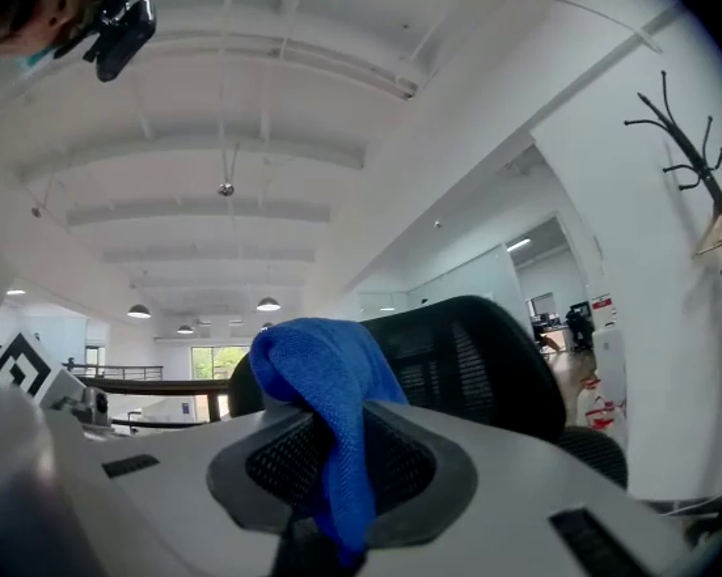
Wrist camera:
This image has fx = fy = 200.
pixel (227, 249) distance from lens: 12.2 feet
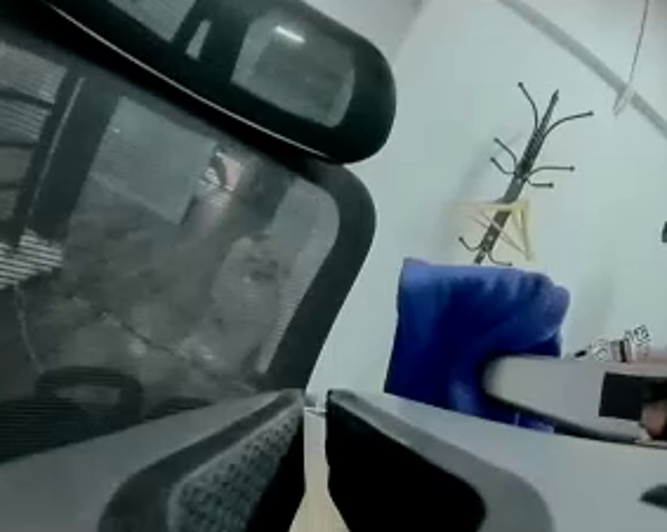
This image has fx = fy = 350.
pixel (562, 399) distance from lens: 0.5 feet
